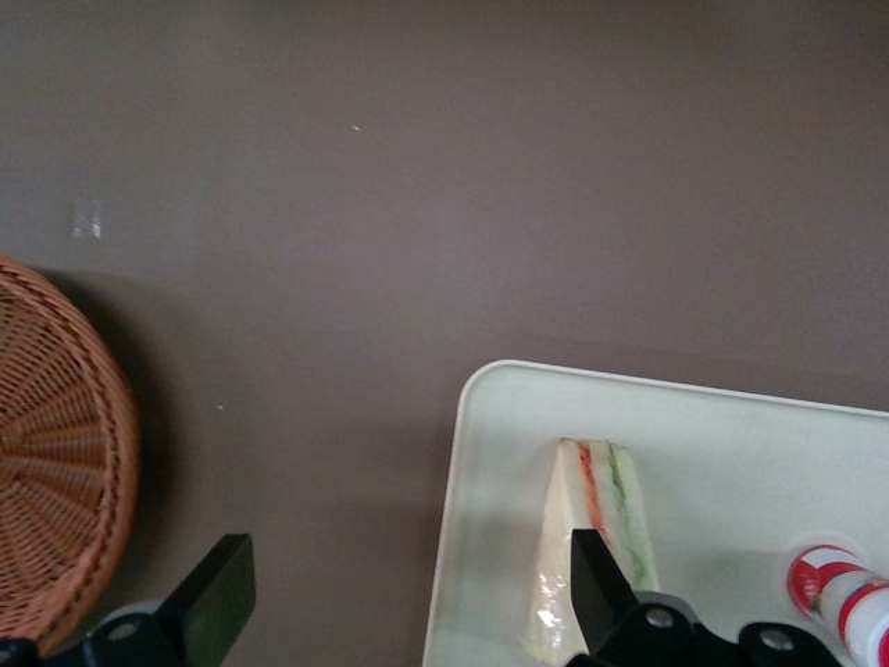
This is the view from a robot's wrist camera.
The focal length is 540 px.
you're the gripper. is the sandwich near x=591, y=507 less than 8.5 cm from your fingertips? (yes/no)
=> no
Please report the left/right offset of the tray near x=736, y=445 from the gripper. [centimetres]
=> 20.3 to the right
What's the approach distance from the fingertips to the basket near x=56, y=460 (centimetres)?
=> 21.2
Relative to the gripper, is the basket near x=56, y=460 on the left? (yes/no)
=> yes
How far in the gripper's pointing direction does the tray near x=736, y=445 lie beyond the fingertips (centimetres)?
=> 18.4
